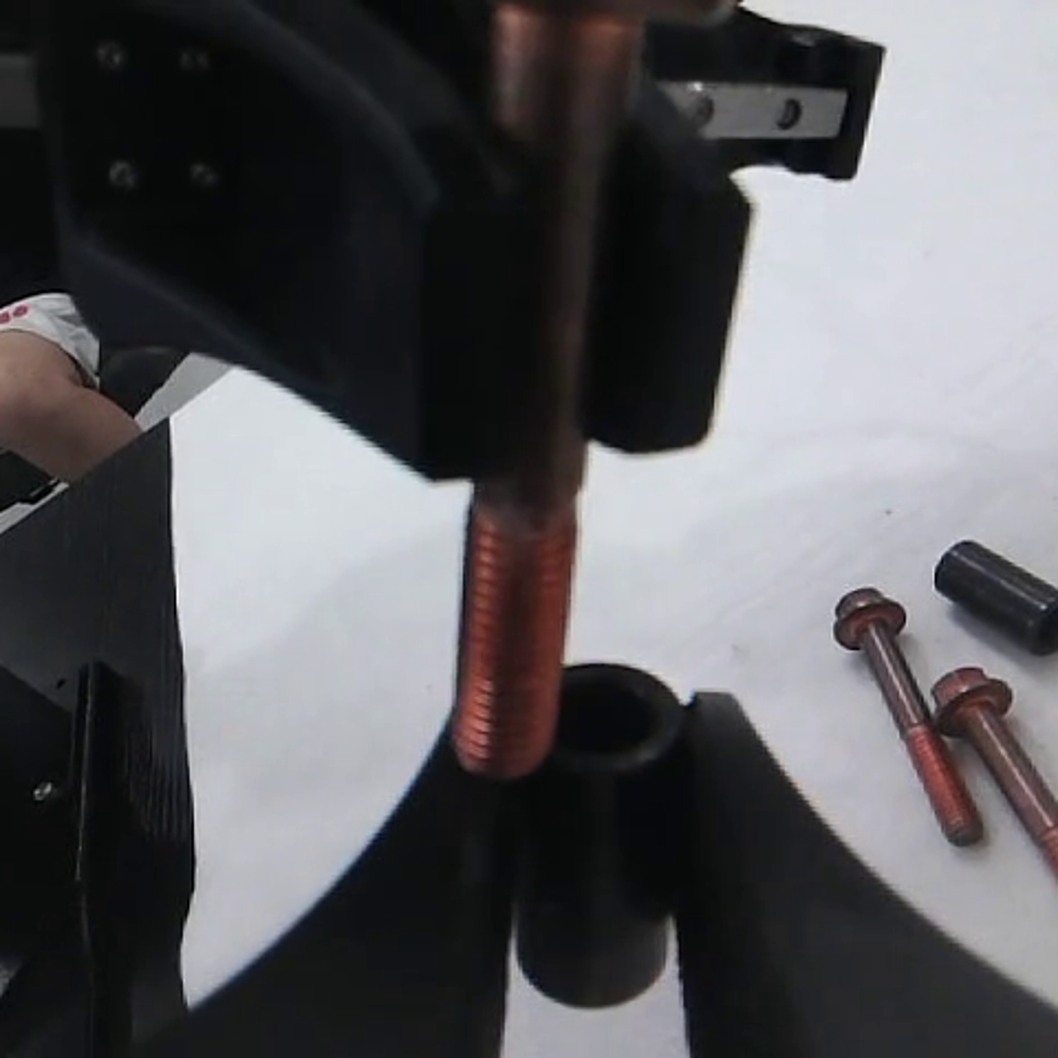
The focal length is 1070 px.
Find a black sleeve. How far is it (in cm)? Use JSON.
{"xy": [600, 827], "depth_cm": 10.4}
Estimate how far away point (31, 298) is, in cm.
166.9
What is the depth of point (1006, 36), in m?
0.49
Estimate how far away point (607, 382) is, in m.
0.07
